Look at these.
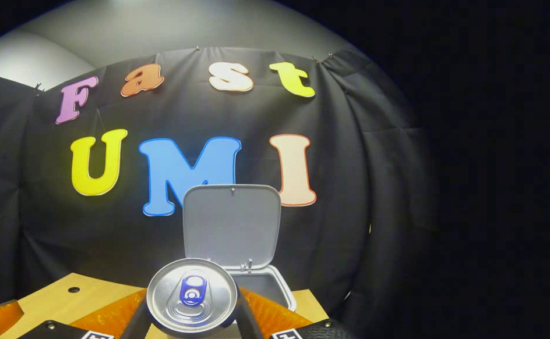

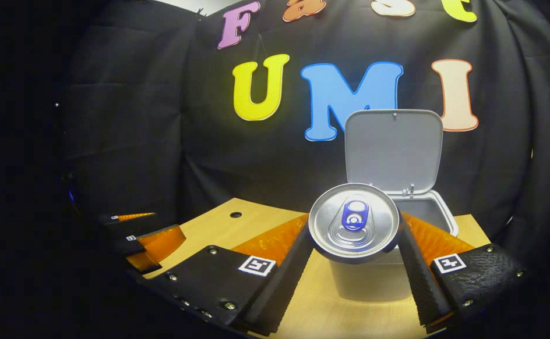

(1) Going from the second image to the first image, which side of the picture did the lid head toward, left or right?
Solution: Left.
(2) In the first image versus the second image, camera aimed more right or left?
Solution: Right.
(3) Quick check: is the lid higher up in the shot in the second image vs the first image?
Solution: Yes.
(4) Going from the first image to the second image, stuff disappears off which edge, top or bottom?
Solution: Top.
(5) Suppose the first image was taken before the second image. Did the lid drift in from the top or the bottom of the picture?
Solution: The bottom.
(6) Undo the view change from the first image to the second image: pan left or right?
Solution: Right.
